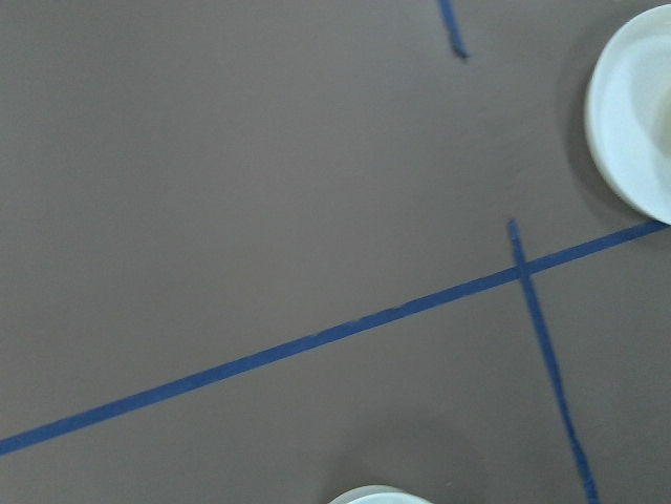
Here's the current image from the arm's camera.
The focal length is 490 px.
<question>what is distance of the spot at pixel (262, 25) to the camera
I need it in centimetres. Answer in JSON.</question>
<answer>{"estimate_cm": 36.6}</answer>
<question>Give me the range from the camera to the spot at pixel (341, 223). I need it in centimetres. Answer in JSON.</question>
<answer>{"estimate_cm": 35.8}</answer>
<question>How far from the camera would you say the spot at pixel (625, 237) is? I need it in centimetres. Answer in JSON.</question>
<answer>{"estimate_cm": 39.1}</answer>
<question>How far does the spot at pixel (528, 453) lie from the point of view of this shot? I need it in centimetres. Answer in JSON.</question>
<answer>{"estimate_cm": 36.2}</answer>
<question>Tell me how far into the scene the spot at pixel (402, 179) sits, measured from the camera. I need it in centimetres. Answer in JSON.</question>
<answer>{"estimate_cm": 36.8}</answer>
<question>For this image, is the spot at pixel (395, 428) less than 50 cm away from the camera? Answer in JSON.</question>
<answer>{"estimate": true}</answer>
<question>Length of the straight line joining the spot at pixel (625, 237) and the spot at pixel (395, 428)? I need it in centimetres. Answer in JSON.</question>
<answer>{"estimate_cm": 23.8}</answer>
